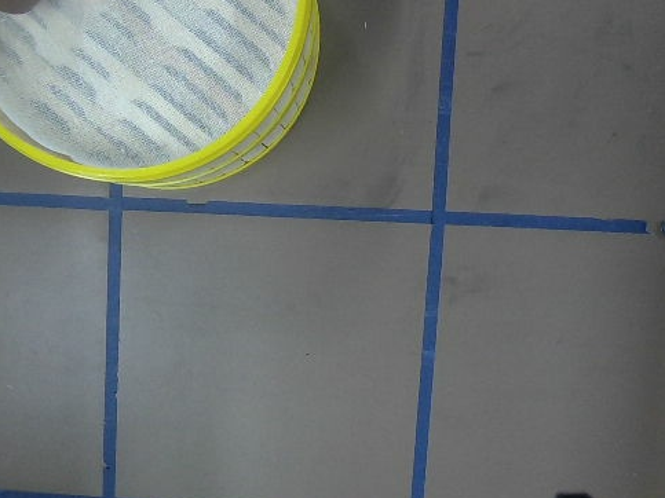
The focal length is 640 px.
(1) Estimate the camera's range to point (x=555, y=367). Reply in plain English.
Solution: It's roughly 0.487 m from the lens.
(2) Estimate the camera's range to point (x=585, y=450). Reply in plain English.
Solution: It's roughly 0.491 m from the lens.
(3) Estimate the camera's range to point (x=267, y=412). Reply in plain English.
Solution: It's roughly 0.491 m from the lens.
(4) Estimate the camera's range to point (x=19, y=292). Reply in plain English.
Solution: It's roughly 0.486 m from the lens.
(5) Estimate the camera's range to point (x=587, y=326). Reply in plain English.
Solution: It's roughly 0.484 m from the lens.
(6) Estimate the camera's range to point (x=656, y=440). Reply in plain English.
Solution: It's roughly 0.490 m from the lens.
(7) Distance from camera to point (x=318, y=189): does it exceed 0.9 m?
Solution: No
